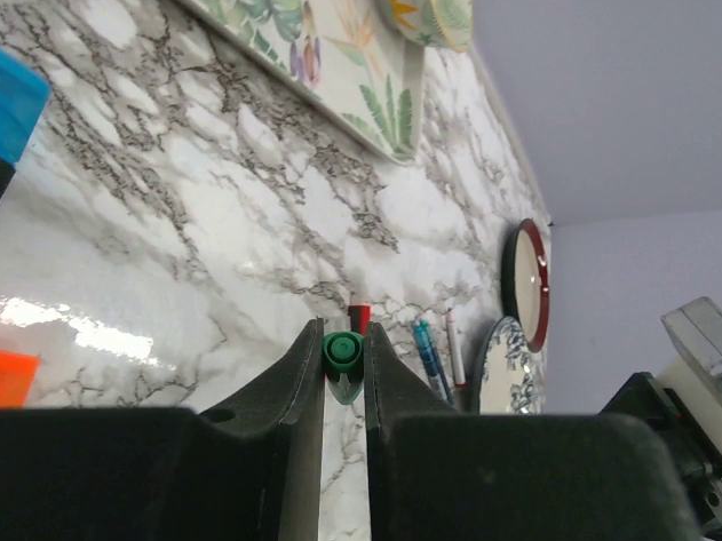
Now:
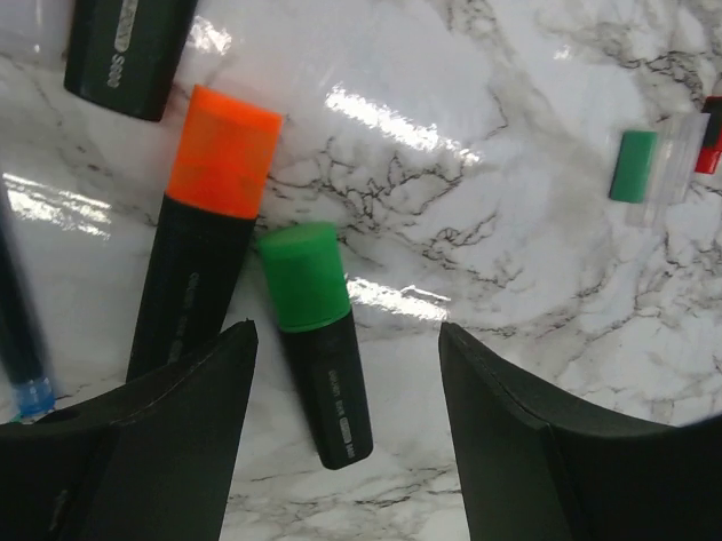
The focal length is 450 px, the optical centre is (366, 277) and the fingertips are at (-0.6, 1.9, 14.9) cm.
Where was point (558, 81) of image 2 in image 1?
[256, 306]
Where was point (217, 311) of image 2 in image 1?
out of view
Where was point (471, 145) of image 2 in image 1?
[202, 357]
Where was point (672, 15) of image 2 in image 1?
[315, 262]
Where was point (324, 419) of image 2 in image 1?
out of view
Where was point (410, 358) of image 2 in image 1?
out of view
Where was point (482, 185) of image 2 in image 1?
[214, 385]
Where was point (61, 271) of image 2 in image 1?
out of view
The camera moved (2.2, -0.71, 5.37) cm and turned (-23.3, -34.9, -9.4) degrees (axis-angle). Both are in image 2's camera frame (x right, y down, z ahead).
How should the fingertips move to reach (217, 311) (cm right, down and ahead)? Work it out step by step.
In image 1: out of view, so can't triangulate
Estimated depth ≈ 14.7 cm
Right of the camera = (x − centre x) × depth / focal length = (217 − 366) × 14.7 / 450 = -4.9 cm
Down from the camera = (y − centre y) × depth / focal length = (311 − 277) × 14.7 / 450 = 1.1 cm
From the fingertips = (right, down, depth) − fingertips = (-4.9, 1.1, 14.7) − (-0.6, 1.9, 14.9) = (-4.3, -0.8, -0.2) cm
Would closing now pinch that exact spot? maybe
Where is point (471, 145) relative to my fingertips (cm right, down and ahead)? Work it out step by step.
In image 1: (202, 357)
Lens distortion: small, but the shift is too small to rely on once the turn is undone
Estimated depth ≈ 17.0 cm
Right of the camera = (x − centre x) × depth / focal length = (471 − 366) × 17.0 / 450 = 4.0 cm
Down from the camera = (y − centre y) × depth / focal length = (145 − 277) × 17.0 / 450 = -5.0 cm
From the fingertips = (right, down, depth) − fingertips = (4.0, -5.0, 17.0) − (-0.6, 1.9, 14.9) = (4.6, -6.9, 2.1) cm
Would closing now pinch that exact spot? no
